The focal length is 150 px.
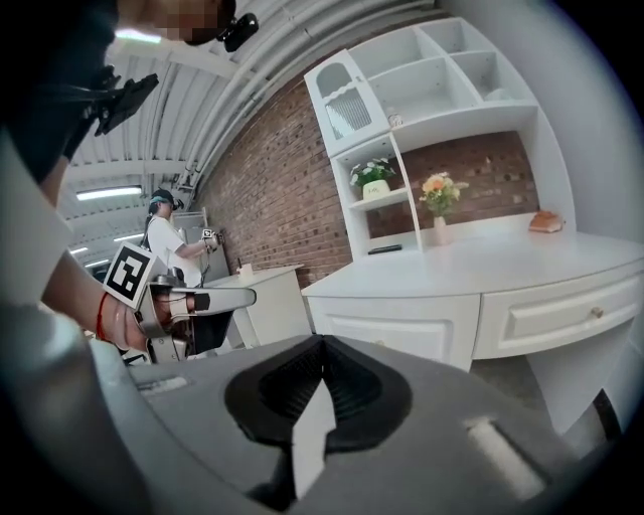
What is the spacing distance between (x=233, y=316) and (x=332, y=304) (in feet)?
3.39

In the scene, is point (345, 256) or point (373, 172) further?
point (345, 256)

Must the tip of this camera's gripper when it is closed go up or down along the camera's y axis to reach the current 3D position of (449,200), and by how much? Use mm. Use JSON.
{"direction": "up", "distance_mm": 278}

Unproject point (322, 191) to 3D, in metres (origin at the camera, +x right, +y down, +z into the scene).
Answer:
(-0.007, -0.485, 1.044)

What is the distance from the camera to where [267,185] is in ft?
4.39

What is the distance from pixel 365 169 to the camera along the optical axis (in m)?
0.60

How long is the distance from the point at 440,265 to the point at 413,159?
2.243ft

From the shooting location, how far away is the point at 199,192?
8.268ft

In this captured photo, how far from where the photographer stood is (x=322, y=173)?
1012 mm

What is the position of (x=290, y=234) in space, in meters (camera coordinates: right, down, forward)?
(-0.290, -0.208, 1.301)

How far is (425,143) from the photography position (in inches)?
22.14

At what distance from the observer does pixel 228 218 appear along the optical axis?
1889 millimetres

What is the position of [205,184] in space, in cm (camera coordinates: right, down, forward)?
(-220.5, -139.0, 226.4)

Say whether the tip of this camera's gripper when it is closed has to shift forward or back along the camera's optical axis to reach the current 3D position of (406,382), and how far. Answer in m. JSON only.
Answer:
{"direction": "back", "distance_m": 0.062}

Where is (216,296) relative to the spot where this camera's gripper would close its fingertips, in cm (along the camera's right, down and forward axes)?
(-12.5, -0.6, 5.7)

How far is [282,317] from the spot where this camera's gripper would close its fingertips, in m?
1.03

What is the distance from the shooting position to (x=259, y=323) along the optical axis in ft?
2.87

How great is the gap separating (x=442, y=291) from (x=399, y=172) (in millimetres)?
720

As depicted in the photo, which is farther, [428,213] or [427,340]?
[428,213]

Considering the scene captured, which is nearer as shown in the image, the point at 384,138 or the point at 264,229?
the point at 384,138

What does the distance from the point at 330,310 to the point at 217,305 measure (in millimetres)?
260

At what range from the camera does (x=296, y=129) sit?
1.04 metres

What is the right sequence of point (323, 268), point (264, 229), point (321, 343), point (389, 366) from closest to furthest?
1. point (389, 366)
2. point (321, 343)
3. point (323, 268)
4. point (264, 229)

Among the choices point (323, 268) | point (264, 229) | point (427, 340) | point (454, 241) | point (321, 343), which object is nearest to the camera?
point (321, 343)

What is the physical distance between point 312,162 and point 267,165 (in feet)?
1.84

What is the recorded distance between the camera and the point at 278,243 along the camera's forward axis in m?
1.41

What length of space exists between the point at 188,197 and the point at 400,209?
151.42 inches
